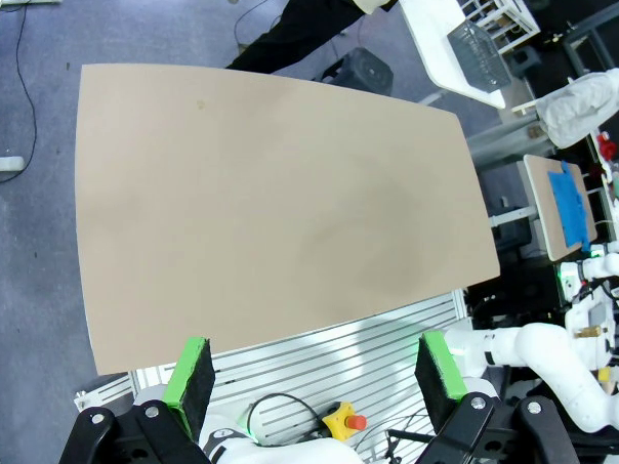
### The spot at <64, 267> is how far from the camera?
4.0 feet

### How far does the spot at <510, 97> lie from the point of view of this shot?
12.3 feet

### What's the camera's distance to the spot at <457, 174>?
3.7 feet

